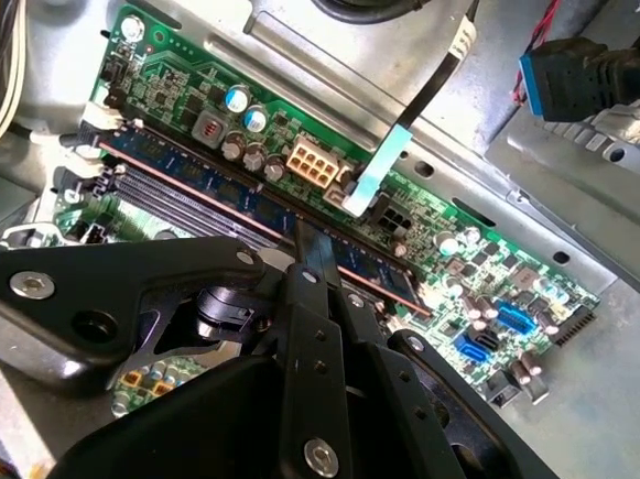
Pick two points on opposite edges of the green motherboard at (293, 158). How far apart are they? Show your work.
True span ≈ 24.7 cm
Endpoints: (116, 23), (544, 351)
Span in the image = √((544 - 116)² + (351 - 23)²) = 539 px
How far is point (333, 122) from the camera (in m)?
0.178
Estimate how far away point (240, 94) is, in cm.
15.7
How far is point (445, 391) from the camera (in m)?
0.105
